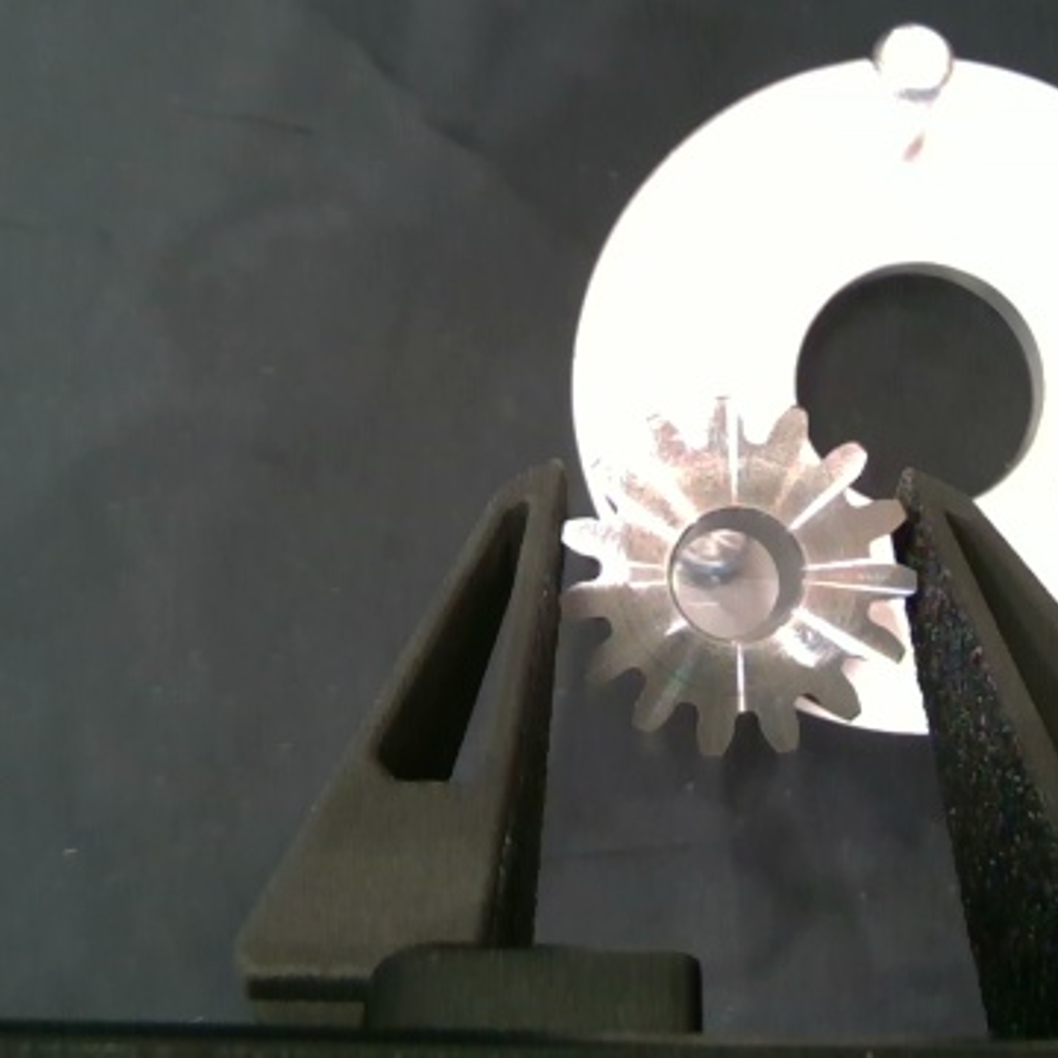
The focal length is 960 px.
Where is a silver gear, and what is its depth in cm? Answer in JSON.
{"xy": [739, 589], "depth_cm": 11.1}
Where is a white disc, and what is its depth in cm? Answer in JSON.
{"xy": [841, 180], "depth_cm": 18.8}
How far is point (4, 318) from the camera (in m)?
0.20
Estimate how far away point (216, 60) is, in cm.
20.3
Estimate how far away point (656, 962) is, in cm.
6.1
